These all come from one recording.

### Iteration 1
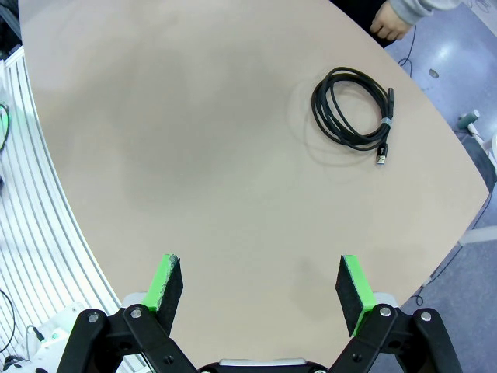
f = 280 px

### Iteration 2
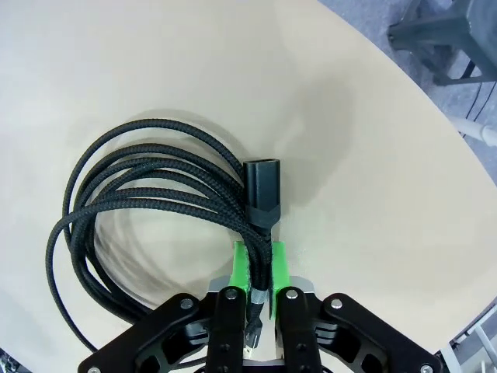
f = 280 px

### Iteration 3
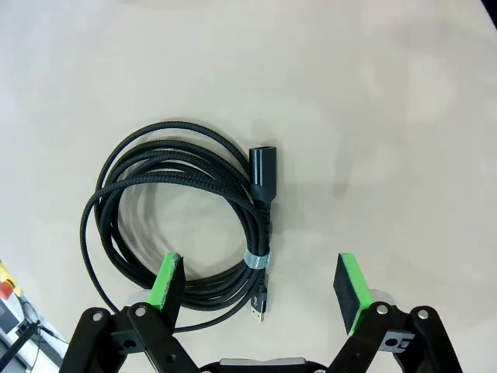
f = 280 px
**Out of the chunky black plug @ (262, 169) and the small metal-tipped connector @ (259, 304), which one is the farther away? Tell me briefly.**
The small metal-tipped connector is farther.

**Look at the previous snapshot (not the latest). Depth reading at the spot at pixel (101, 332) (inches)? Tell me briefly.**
Estimated at 8.4 in.

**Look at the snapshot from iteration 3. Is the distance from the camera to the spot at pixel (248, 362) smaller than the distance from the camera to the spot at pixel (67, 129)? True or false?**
true

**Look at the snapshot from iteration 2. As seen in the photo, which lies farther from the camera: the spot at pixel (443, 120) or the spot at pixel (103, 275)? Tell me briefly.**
The spot at pixel (103, 275), it's more distant.

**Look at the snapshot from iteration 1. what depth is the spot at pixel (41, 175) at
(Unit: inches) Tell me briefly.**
Roughly 19.6 in.

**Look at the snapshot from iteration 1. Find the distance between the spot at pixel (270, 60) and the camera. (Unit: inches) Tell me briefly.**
Around 16.6 in.

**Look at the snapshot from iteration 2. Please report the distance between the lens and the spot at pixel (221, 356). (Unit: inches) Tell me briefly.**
Depth: 2.9 in.

